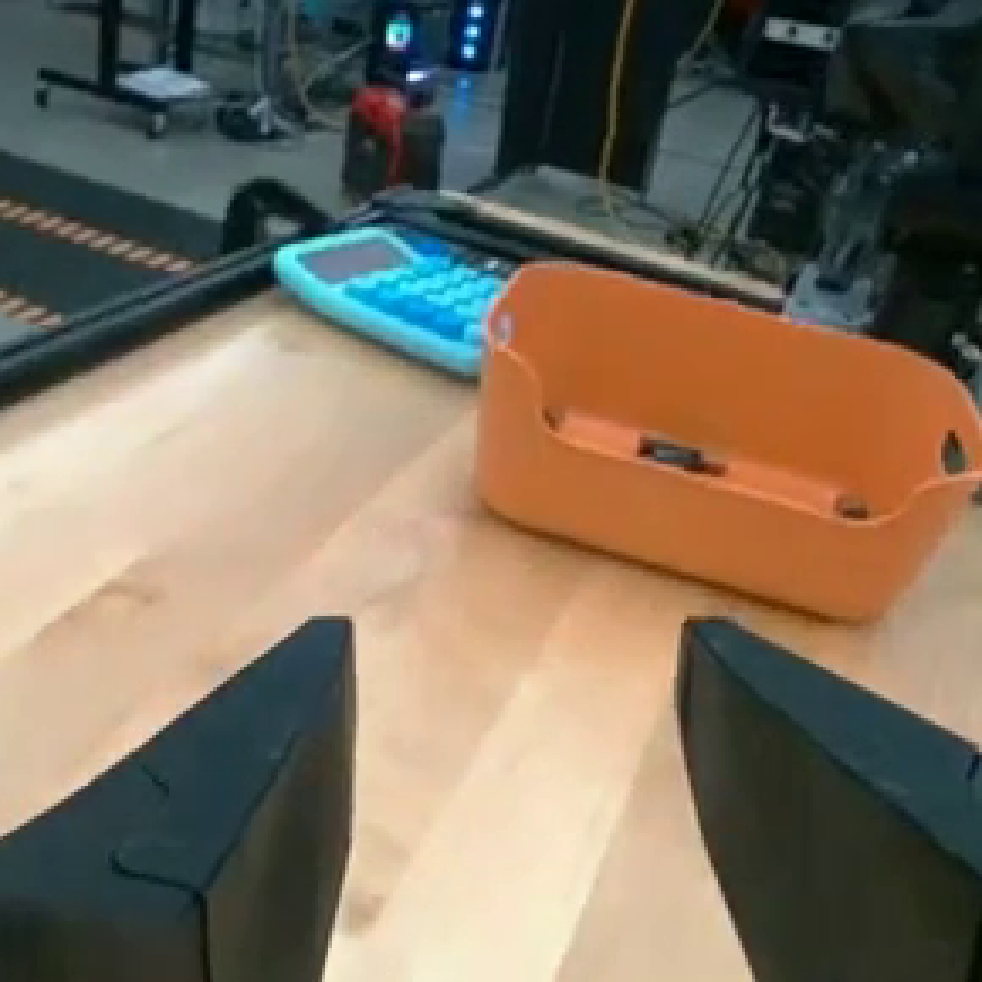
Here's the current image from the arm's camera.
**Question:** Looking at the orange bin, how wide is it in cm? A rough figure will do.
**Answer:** About 19 centimeters.

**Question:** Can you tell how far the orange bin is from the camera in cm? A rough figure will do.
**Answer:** I'd estimate 53 centimeters.

